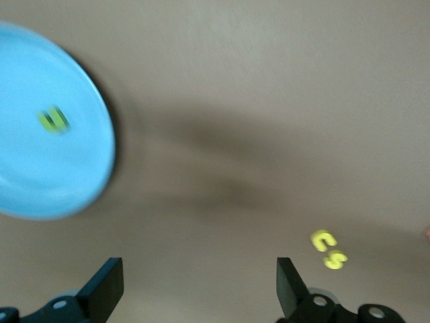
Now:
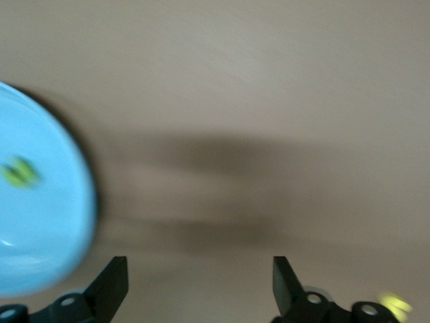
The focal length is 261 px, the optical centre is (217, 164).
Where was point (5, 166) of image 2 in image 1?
[42, 112]
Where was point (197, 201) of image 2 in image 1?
[197, 164]
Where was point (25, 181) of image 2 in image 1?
[56, 128]
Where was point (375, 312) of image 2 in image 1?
on the gripper
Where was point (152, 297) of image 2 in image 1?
[149, 237]
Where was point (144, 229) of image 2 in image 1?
[151, 181]
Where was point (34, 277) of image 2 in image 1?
[56, 208]
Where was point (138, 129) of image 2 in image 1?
[157, 98]
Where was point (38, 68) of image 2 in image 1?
[80, 34]
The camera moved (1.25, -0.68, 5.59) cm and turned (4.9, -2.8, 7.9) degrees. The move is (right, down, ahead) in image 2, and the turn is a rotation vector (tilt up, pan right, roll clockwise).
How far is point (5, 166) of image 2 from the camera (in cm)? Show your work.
Same point in image 1: (42, 112)
Lens distortion: small
With the camera's turn undone = (42, 112) rotated by (-4.9, 2.8, -7.9) degrees = (58, 159)
Parallax in x = 58 - 5 = 53 px
Pixels from centre = 58 - 217 = -159 px
Depth = (focal length · move right - pixels from centre · move ahead) / parallax = (261 · 1.25 - (-159) · 5.59) / 53 = (326.25 - (-888.81)) / 53 = 1215.06 / 53 = 22.9 cm
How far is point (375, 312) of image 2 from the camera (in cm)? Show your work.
Same point in image 1: it moves with the camera, so can't triangulate
Depth by eye ≈ 9.4 cm
